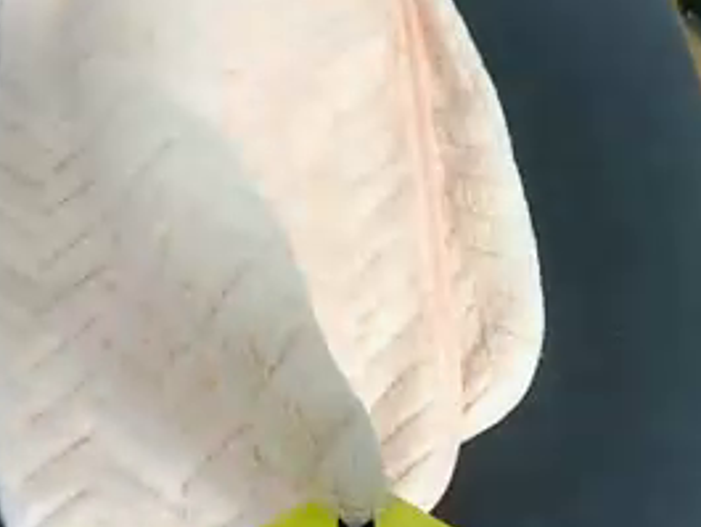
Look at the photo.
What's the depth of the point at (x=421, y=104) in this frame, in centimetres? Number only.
23.2

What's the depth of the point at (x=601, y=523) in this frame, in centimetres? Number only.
22.6

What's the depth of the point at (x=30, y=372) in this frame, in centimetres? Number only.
14.9

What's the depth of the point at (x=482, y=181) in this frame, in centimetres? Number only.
23.2

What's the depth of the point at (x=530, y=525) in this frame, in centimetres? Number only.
21.7

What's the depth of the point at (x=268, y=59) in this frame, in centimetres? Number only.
21.3

